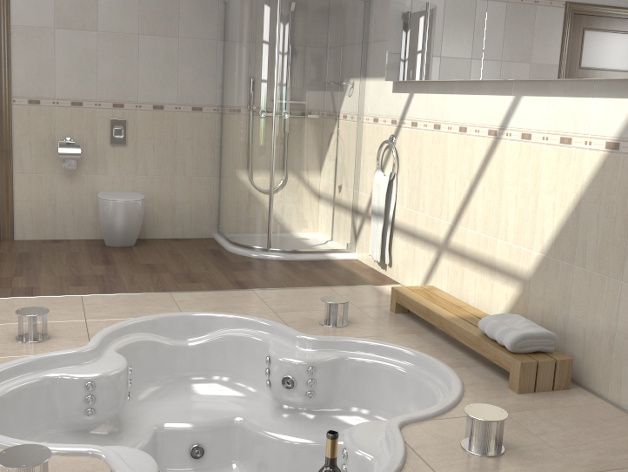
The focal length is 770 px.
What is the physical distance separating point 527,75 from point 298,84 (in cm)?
218

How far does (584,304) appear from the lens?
333cm

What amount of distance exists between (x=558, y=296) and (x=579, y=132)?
74 cm

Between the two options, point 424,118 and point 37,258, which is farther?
point 37,258

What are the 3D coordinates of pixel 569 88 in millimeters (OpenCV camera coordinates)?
(1126, -651, 3415)

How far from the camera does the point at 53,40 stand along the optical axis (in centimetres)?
565

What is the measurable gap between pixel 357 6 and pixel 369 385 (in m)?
2.91

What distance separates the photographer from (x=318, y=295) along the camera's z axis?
465 cm

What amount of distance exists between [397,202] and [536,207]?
1.53m

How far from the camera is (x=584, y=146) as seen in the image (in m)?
3.32

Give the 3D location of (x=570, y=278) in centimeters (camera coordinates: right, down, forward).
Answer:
(113, 19, 342)

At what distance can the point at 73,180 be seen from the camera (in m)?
5.87

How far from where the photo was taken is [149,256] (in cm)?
549

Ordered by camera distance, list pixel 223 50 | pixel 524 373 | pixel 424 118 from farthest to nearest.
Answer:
pixel 223 50 > pixel 424 118 > pixel 524 373

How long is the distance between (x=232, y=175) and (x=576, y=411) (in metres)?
3.40

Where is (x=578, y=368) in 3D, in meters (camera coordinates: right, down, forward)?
(1.15, 0.58, 3.37)

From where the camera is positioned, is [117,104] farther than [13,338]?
Yes

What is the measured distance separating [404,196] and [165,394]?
78.9 inches

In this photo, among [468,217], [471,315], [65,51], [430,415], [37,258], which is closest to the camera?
[430,415]

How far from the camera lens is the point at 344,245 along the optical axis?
575 centimetres

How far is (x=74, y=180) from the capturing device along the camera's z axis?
5.88 meters

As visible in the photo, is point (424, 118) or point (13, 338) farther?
point (424, 118)

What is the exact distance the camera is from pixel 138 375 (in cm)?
388
